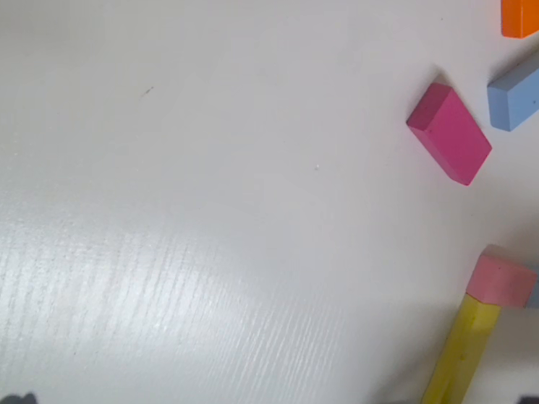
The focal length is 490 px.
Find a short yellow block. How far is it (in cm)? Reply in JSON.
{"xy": [477, 316], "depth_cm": 34.7}
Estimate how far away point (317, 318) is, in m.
0.28
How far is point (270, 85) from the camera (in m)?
0.22
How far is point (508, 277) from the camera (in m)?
0.35
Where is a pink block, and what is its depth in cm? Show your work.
Pixel: (443, 123)
Edge pixels: (429, 151), (472, 117)
Size in the image = √((472 − 429)² + (151 − 117)²) = 55 px
Real size ≈ 3.3 cm
Depth = focal length × real size ÷ size in the image = 490 × 3.3 ÷ 55 = 29.4 cm
